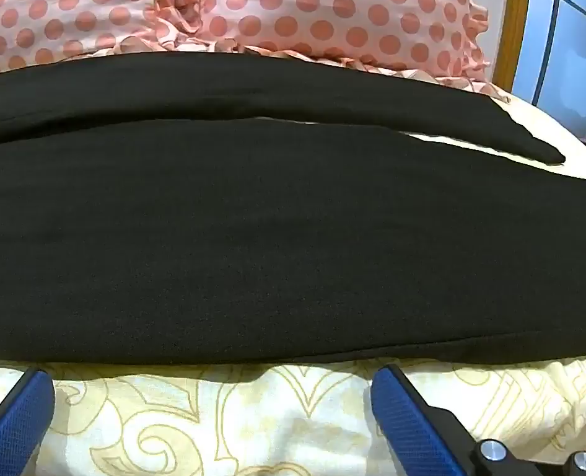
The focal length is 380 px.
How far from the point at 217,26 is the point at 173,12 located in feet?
0.221

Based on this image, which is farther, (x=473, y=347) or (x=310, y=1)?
(x=310, y=1)

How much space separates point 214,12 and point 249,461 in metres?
0.461

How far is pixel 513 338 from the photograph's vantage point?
0.385 ft

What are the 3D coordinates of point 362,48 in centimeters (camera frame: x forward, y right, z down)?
(43.9, 9.7, -23.6)

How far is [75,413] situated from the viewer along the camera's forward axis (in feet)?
0.278

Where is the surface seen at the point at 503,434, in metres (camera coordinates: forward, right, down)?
(0.102, 0.075, 0.061)

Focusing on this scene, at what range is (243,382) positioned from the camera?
4.02 inches

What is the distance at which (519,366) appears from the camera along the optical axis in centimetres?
12.0

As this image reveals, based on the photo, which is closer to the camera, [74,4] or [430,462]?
[430,462]

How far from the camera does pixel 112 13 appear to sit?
1.221 ft

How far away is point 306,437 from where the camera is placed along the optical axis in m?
0.094

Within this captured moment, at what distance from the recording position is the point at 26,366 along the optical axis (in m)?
0.085

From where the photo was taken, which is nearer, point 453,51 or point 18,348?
point 18,348

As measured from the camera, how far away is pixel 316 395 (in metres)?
0.099

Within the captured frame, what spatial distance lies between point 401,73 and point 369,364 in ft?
1.400

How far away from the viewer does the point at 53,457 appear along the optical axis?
75 mm

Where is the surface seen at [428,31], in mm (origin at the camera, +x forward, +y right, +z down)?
(424, 188, -263)

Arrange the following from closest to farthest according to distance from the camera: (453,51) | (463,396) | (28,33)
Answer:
(463,396), (28,33), (453,51)

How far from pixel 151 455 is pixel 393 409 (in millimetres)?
64

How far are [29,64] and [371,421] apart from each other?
50.8 centimetres

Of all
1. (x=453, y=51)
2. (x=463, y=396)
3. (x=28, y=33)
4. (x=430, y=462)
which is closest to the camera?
(x=430, y=462)

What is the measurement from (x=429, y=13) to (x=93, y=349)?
509mm
